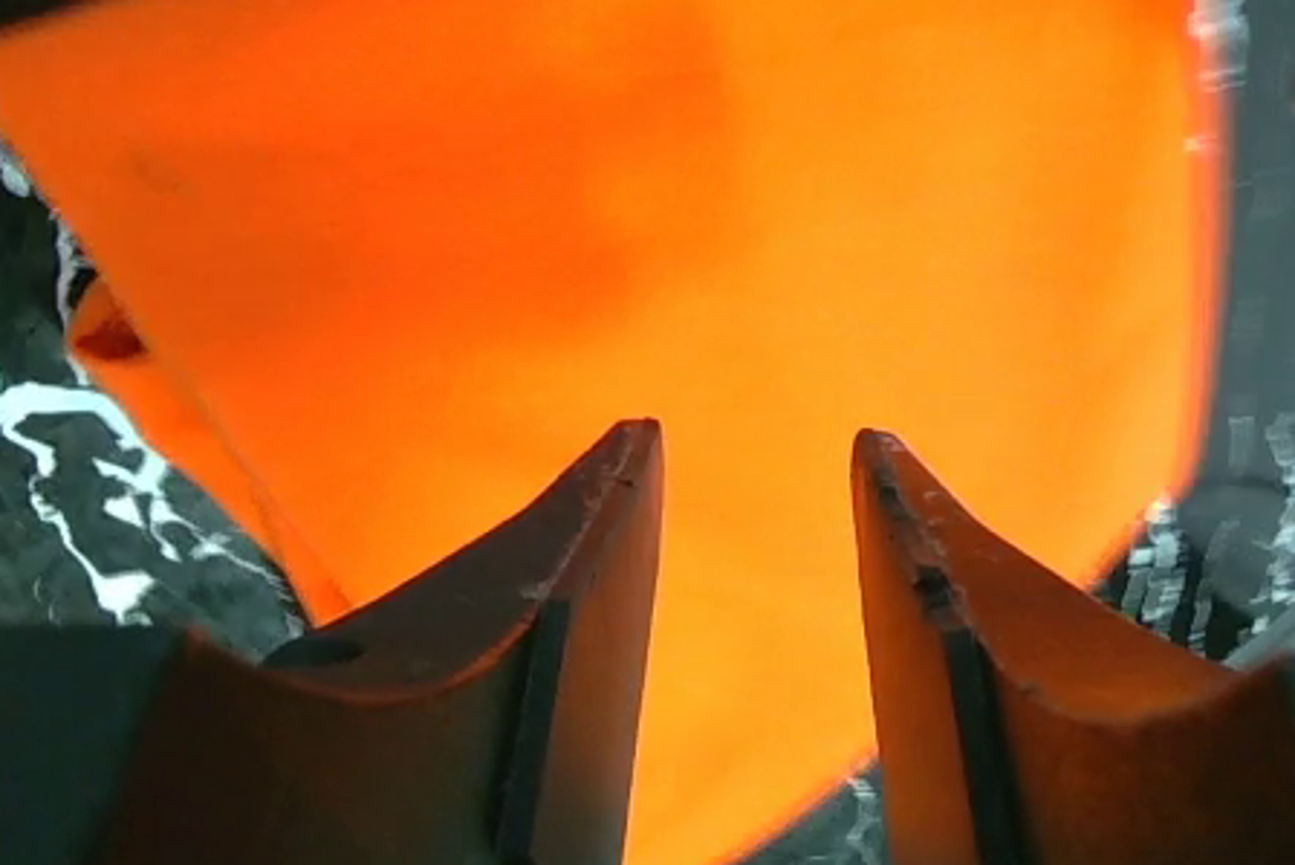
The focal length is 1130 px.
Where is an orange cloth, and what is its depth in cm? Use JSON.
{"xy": [770, 114], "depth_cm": 19.4}
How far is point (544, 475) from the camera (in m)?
0.189
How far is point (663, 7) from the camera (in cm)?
17.8
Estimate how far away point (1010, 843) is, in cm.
6.5
